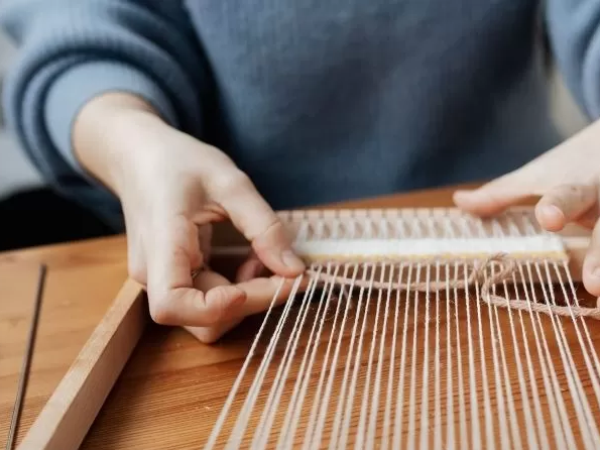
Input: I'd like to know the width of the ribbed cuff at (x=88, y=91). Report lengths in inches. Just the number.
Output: 3.2
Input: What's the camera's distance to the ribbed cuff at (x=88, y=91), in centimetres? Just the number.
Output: 73.1
